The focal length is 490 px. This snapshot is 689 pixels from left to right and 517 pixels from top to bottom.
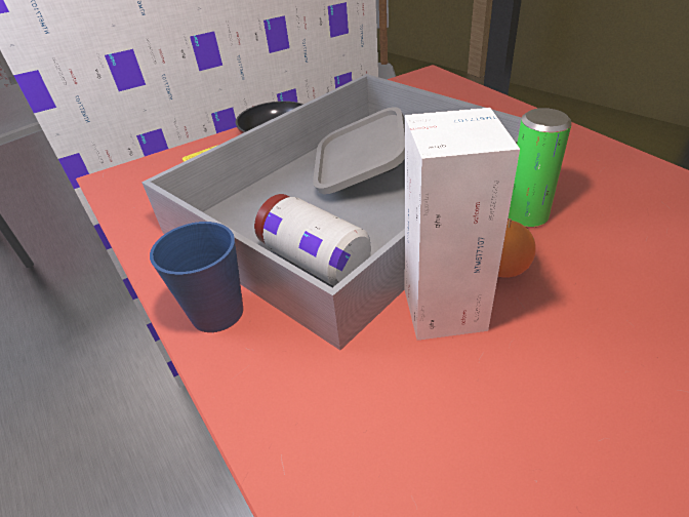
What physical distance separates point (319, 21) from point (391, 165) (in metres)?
0.61

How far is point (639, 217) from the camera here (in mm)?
578

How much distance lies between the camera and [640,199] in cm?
60.6

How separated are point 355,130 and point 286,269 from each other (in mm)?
327

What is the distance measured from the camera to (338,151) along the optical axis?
2.245 ft

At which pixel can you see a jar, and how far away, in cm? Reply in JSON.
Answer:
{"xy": [312, 237], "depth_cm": 49.8}

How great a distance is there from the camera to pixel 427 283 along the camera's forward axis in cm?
41.6

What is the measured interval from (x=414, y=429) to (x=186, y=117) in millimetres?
829

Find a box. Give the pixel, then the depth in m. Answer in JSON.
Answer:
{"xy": [455, 217], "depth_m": 0.372}

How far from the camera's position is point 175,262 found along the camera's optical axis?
0.49 meters

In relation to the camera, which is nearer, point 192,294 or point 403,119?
point 192,294

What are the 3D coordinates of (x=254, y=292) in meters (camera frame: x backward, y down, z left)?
(-0.532, 0.037, 0.095)

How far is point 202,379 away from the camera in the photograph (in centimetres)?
45.6

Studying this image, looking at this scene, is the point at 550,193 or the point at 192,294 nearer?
the point at 192,294

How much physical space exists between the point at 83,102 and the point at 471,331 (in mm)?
798

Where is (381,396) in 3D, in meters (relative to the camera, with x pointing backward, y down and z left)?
(-0.424, 0.121, -0.033)

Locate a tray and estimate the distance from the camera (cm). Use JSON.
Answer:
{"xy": [360, 151], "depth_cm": 65.5}

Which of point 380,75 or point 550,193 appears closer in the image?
point 550,193

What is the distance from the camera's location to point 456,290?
1.395 feet

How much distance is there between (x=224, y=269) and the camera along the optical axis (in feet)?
1.47

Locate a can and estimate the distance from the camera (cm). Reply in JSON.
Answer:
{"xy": [538, 164], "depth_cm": 52.0}
